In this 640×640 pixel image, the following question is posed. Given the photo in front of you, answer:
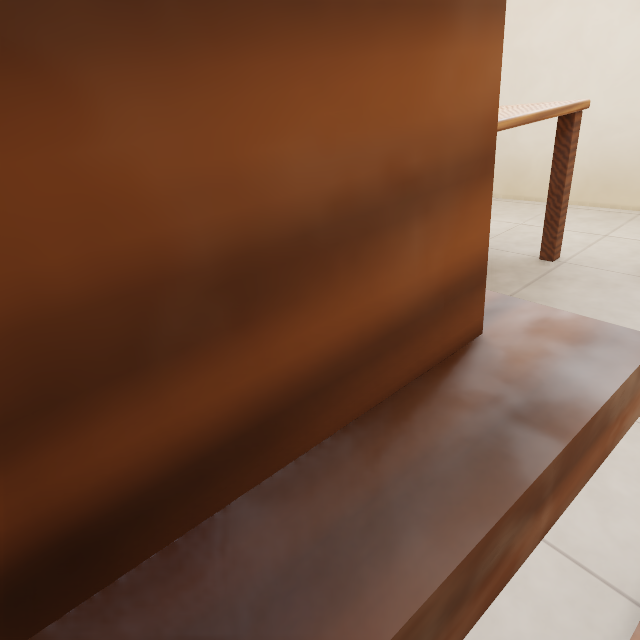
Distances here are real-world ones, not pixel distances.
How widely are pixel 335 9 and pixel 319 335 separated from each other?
0.059 meters

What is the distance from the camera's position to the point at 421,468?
91 millimetres

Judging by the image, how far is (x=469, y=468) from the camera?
0.089 m

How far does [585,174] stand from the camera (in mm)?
3382

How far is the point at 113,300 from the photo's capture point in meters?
0.062

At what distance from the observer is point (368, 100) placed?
0.261 feet

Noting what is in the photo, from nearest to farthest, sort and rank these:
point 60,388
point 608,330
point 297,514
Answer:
point 60,388 < point 297,514 < point 608,330

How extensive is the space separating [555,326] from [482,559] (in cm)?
8.4

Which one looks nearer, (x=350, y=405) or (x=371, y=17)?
(x=371, y=17)

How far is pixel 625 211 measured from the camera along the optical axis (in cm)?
322.4

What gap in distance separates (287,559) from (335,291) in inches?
2.08

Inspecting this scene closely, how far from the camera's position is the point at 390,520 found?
81mm

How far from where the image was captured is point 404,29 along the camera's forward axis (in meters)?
0.080

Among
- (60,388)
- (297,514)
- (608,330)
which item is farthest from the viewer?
(608,330)

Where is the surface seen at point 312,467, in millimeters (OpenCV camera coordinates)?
(-2, 34, 95)

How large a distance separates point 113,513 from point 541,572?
120.3 cm

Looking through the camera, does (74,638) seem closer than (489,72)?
Yes

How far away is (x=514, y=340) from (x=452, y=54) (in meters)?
0.082

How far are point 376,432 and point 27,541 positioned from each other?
71 millimetres

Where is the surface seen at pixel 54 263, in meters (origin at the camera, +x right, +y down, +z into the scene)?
(-0.036, -0.008, 0.056)

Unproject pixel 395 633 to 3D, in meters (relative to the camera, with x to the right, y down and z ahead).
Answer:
(0.012, 0.048, 0.064)

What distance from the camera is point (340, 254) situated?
8.7 centimetres

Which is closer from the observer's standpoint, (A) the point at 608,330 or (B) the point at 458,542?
(B) the point at 458,542
